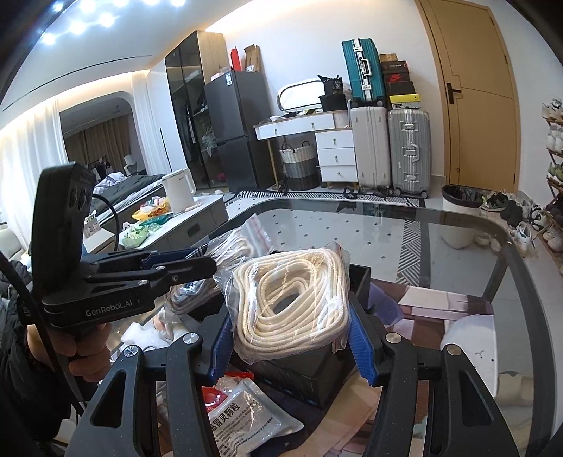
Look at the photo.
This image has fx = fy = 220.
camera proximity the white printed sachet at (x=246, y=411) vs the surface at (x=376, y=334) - the surface at (x=376, y=334)
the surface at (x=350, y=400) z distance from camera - 15 cm
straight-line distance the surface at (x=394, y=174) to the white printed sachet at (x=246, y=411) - 184 cm
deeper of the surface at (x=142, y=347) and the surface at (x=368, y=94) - the surface at (x=368, y=94)
